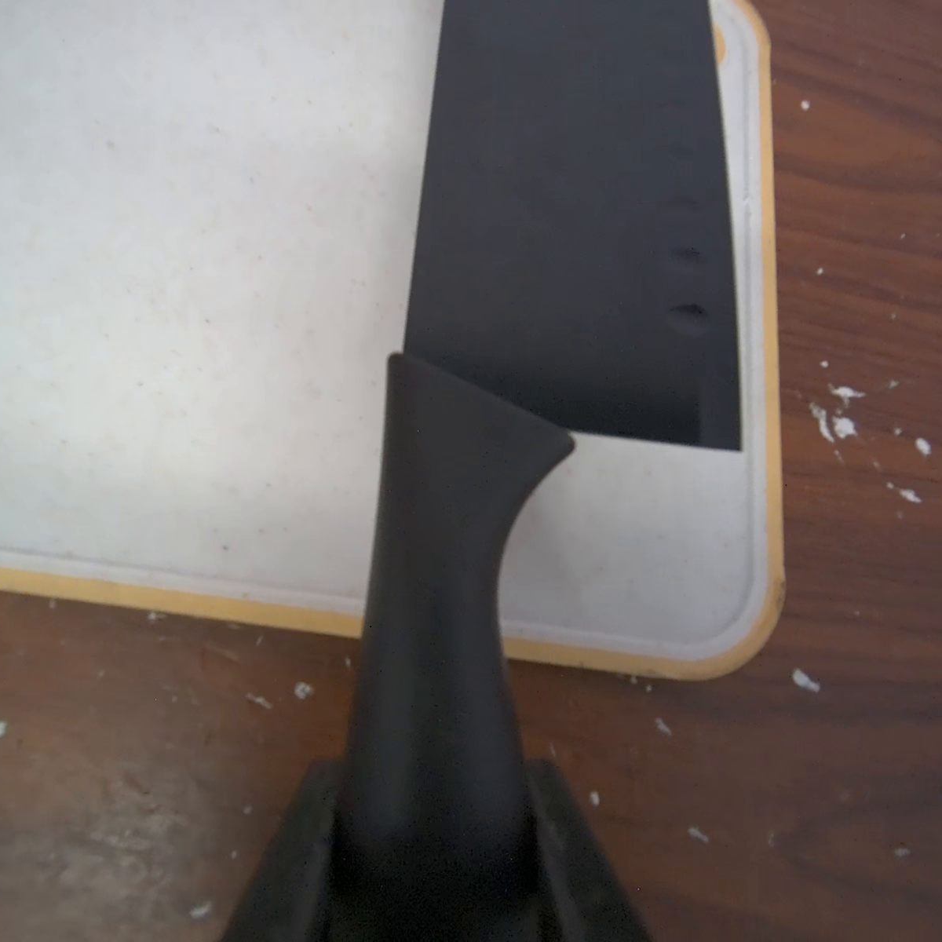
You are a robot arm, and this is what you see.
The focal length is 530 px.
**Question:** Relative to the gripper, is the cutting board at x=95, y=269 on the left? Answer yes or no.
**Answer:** yes

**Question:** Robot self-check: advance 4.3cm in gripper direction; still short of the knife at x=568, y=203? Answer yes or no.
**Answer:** yes

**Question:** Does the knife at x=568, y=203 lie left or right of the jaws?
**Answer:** right

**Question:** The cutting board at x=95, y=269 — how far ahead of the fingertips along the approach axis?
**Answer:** 8.2cm

